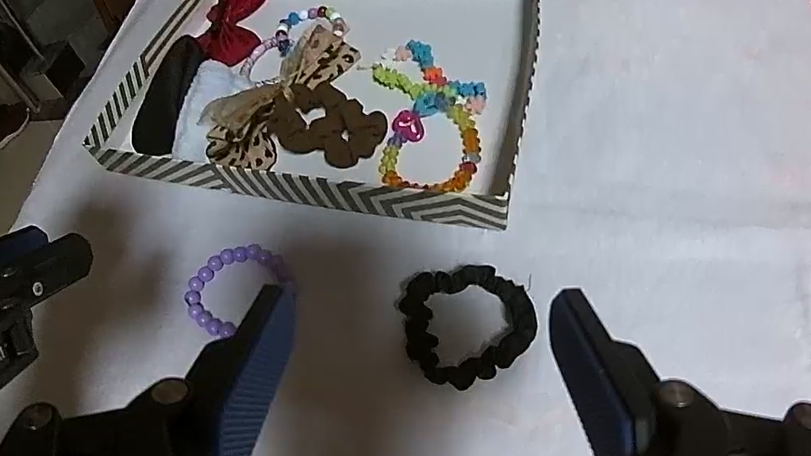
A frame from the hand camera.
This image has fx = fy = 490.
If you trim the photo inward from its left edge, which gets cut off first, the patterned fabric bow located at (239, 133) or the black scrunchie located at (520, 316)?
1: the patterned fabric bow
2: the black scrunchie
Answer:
1
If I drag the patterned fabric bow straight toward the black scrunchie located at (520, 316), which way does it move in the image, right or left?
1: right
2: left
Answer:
1
